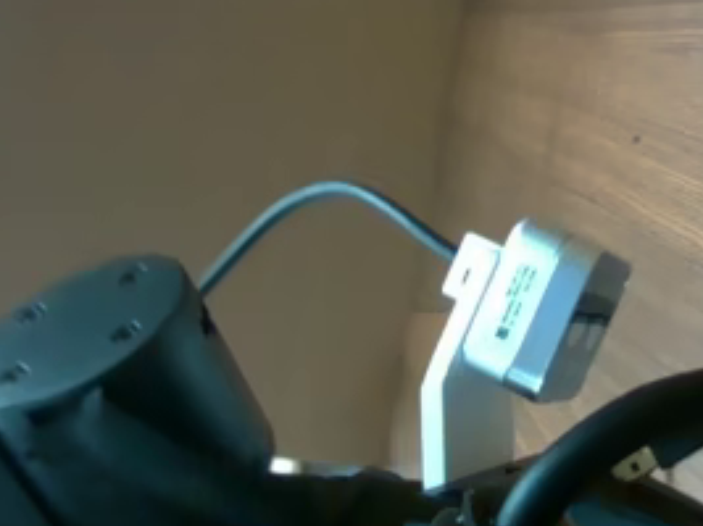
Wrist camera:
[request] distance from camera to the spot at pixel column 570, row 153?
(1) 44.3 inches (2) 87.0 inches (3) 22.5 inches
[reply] (3) 22.5 inches
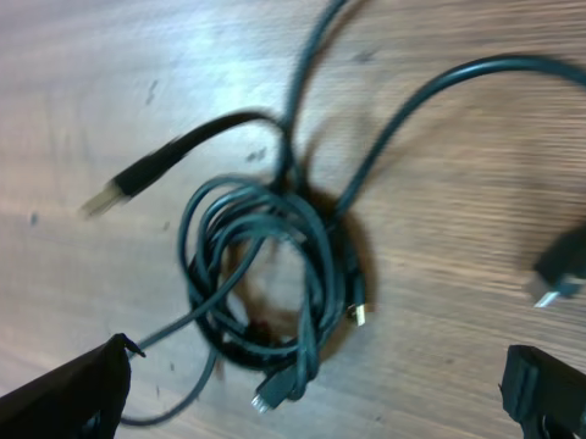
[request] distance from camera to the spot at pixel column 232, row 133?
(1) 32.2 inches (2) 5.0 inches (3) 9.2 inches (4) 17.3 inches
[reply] (3) 9.2 inches
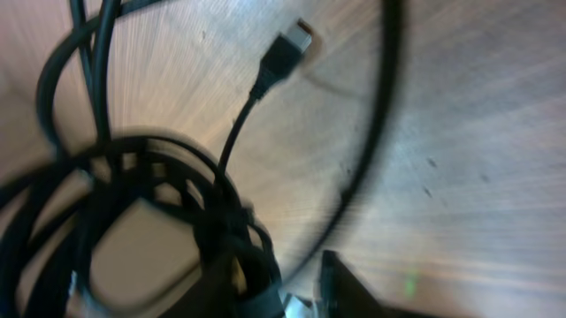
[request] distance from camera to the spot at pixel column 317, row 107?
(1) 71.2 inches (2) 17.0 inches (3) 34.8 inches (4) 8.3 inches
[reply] (4) 8.3 inches
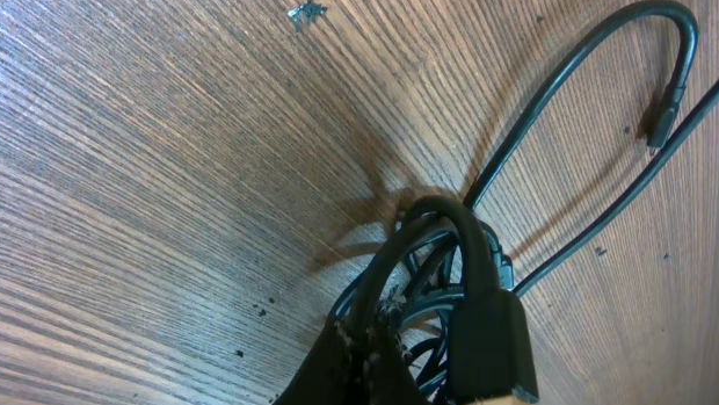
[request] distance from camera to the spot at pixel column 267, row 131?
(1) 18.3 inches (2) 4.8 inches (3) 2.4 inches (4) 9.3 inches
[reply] (2) 4.8 inches
